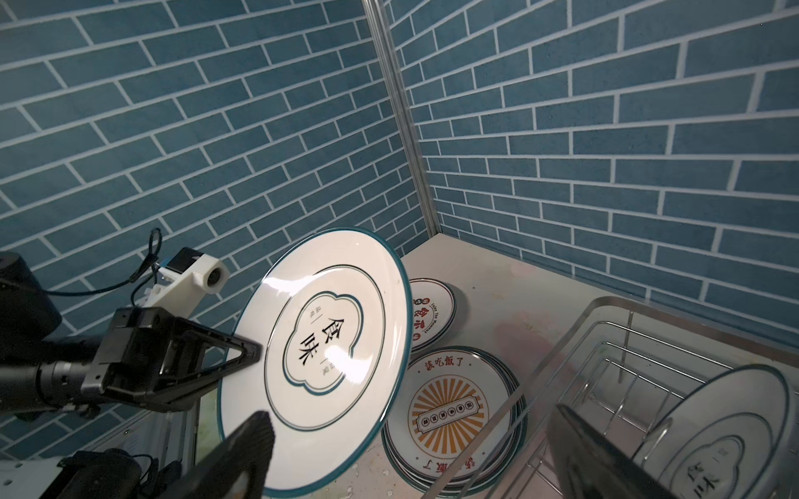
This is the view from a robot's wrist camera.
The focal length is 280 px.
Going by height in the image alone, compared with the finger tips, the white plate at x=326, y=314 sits higher.
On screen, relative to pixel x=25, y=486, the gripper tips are higher.
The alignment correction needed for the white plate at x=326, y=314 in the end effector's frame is 0.068 metres left and 0.063 metres down.
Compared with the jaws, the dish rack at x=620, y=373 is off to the right.
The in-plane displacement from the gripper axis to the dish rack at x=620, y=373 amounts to 0.294 metres right and 0.211 metres down.
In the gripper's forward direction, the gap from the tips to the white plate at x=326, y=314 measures 0.140 metres.
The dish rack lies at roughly 0.382 metres from the camera.
